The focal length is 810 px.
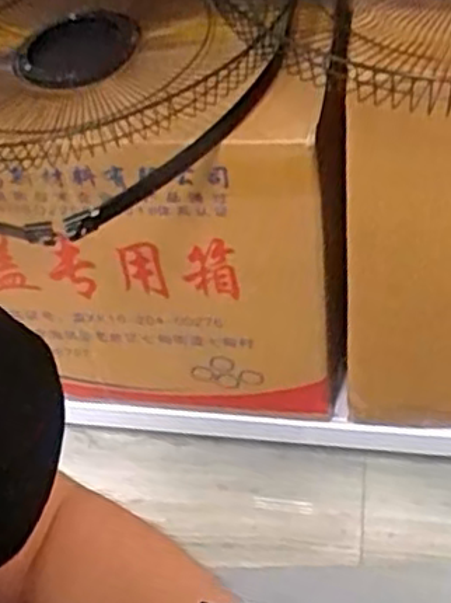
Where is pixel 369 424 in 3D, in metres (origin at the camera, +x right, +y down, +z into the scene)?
(0.189, 0.162, 1.069)

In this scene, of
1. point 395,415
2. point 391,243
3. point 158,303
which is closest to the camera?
point 391,243

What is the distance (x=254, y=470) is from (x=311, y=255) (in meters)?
0.439

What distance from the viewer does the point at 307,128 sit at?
0.744m

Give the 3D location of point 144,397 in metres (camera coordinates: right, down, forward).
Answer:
(-0.111, 0.133, 1.112)

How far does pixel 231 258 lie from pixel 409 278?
192mm

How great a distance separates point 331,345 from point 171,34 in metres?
0.403

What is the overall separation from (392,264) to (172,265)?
0.235 metres

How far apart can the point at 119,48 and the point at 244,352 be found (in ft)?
1.232

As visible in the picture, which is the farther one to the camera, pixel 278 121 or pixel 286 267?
pixel 286 267

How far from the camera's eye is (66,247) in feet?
2.971

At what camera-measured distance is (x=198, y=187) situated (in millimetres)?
804

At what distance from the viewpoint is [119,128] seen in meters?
0.749

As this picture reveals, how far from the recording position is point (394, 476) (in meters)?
1.172

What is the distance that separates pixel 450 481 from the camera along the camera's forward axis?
45.41 inches

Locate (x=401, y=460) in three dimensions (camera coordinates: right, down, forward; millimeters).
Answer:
(257, 233, 1188)

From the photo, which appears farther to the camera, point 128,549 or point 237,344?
point 237,344

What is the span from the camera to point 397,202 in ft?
2.649

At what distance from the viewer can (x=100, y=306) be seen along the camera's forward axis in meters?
0.969

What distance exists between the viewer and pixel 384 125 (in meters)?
0.734

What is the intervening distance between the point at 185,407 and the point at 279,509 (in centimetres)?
21.1

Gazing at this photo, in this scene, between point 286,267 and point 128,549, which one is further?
point 286,267

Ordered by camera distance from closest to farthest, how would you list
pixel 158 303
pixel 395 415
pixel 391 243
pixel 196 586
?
1. pixel 196 586
2. pixel 391 243
3. pixel 158 303
4. pixel 395 415
